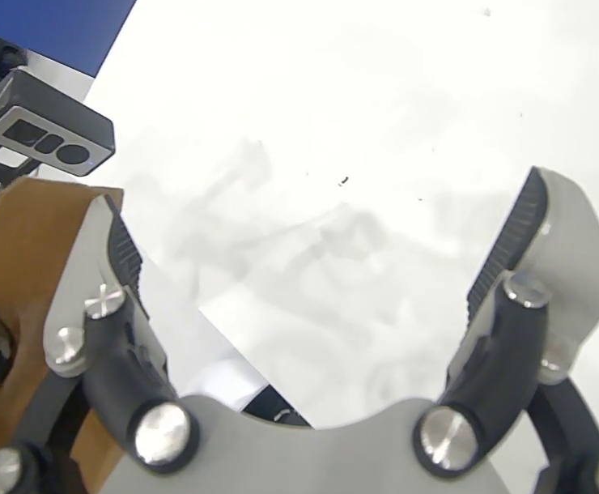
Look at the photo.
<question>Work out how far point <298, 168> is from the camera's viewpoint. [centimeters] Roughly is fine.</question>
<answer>41 centimeters</answer>
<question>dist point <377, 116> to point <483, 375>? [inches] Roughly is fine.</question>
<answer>13 inches</answer>
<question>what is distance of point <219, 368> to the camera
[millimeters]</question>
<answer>825 millimeters</answer>
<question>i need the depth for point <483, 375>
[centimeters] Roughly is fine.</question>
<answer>7 centimeters</answer>
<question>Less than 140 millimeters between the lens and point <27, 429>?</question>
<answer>yes</answer>
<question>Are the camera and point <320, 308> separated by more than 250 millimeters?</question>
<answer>yes</answer>
